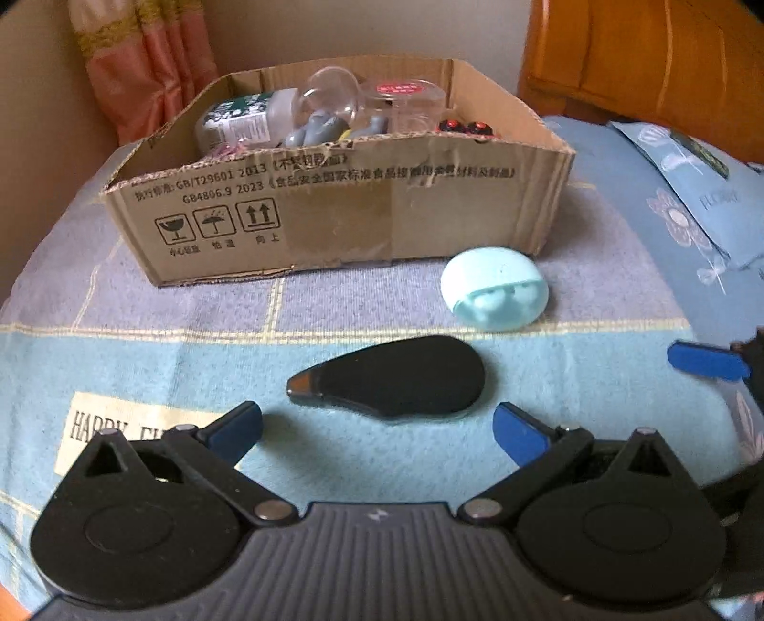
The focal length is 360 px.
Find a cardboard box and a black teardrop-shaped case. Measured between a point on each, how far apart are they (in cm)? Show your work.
Cardboard box: pixel (334, 210), depth ≈ 16.9 cm
Black teardrop-shaped case: pixel (392, 378), depth ≈ 15.2 cm
Offset across the image ≈ 8.3 cm
Depth offset = 16.9 − 15.2 = 1.7 cm
Total distance = √(offset across the image² + depth offset²) = √(8.3² + 1.7²) = 8.5 cm
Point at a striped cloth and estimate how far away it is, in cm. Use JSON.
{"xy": [143, 311], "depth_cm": 18.7}
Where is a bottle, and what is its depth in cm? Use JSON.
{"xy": [244, 120], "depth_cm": 23.2}
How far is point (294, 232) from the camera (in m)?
0.176
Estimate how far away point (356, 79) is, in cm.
31.0
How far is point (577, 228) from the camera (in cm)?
23.5
